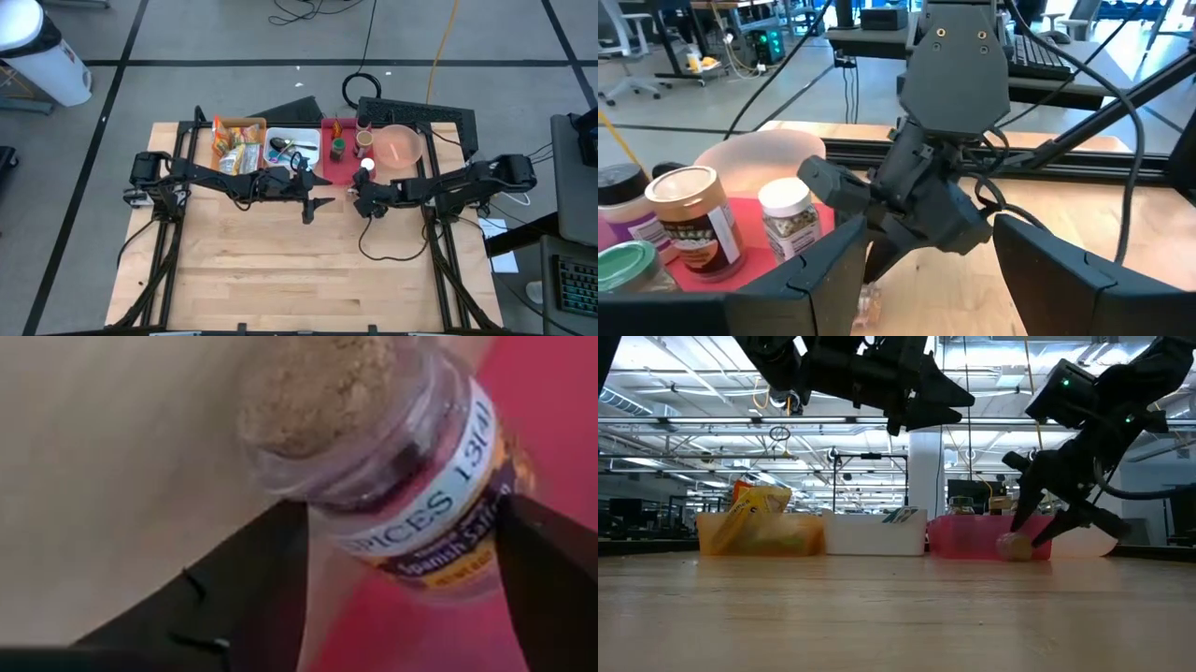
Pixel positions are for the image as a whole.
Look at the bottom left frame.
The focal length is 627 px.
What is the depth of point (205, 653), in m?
0.057
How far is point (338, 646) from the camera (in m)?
0.142
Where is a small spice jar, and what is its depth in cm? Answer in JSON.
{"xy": [377, 456], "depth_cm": 9.4}
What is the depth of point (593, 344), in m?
0.137
